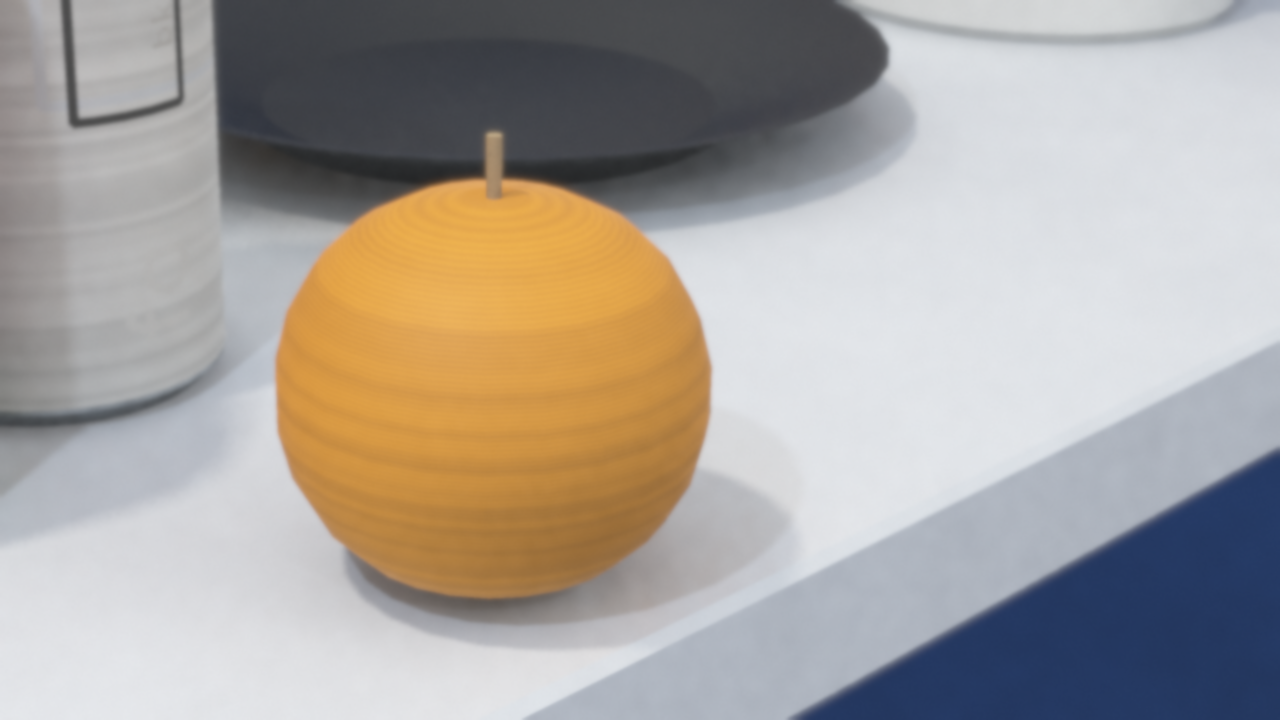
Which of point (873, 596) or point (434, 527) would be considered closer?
point (434, 527)

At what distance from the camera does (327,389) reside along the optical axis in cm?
38.2

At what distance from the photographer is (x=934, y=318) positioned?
0.530m

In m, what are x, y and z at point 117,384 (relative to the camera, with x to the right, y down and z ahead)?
(-0.096, 0.004, 0.466)

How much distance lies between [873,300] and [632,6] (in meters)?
0.205

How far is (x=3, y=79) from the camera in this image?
439mm

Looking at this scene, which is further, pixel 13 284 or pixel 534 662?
pixel 13 284

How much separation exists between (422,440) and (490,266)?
28mm

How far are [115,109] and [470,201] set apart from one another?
8.8cm

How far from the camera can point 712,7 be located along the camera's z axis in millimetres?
709

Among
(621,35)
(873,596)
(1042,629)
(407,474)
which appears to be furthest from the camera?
(1042,629)

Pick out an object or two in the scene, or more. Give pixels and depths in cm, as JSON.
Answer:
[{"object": "plate", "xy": [529, 81], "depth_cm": 67.2}]

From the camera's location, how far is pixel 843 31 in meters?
0.671

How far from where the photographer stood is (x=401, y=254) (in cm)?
38.4

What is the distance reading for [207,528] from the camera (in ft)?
1.415

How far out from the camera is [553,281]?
0.380m

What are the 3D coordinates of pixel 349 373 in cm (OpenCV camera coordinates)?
(-4.3, 0.2, 37.9)

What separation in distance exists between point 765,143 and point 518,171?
0.264 feet
